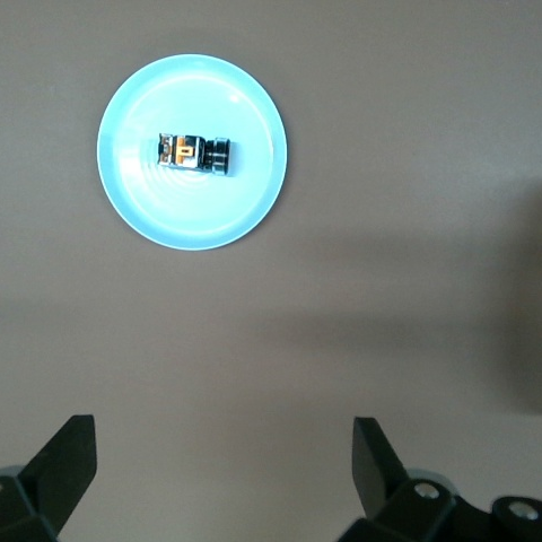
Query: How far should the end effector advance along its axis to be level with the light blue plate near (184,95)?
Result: 0.283 meters
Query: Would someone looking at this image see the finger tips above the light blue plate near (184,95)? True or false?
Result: false
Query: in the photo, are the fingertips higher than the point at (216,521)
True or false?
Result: true
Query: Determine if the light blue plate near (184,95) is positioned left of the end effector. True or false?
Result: true
